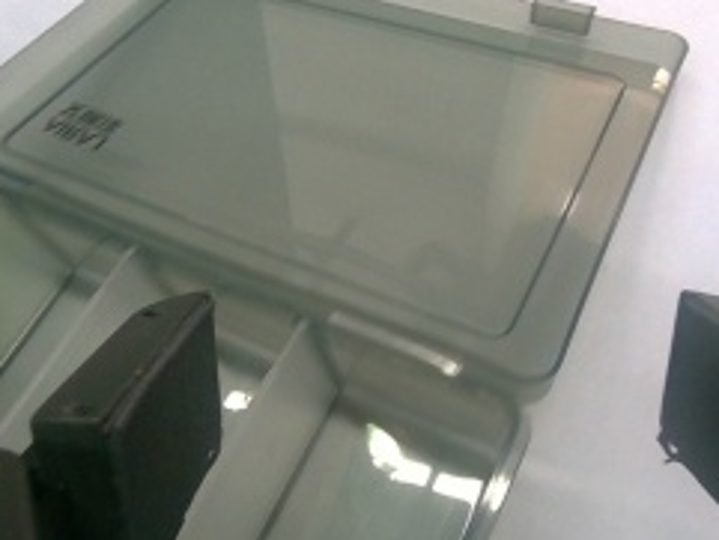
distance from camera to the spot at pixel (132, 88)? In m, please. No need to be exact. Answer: It's about 0.25 meters away.
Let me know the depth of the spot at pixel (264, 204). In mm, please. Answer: That's 210 millimeters.
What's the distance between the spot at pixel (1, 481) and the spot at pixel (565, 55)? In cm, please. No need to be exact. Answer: Estimated: 21 centimeters.
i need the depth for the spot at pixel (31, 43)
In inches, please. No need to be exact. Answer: About 11 inches.
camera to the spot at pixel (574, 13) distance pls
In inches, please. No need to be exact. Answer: Depth: 9 inches.
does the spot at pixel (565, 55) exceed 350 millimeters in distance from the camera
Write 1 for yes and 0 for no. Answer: 0
